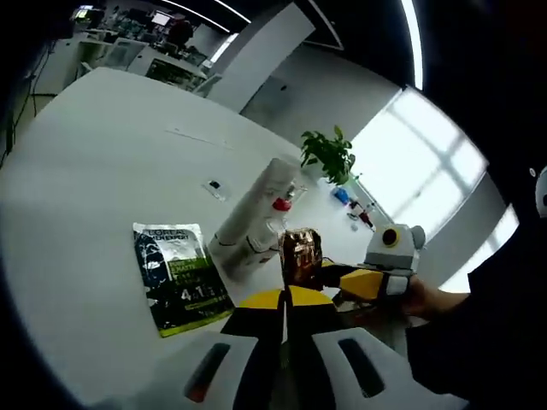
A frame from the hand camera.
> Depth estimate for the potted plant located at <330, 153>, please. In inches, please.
38.6 in
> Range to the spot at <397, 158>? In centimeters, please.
202.4 cm
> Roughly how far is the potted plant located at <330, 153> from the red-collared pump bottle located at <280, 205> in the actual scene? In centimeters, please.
83.4 cm
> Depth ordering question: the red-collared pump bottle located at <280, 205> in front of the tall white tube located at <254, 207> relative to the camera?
no
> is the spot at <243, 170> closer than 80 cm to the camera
yes
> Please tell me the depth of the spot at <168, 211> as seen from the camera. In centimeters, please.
26.8 cm
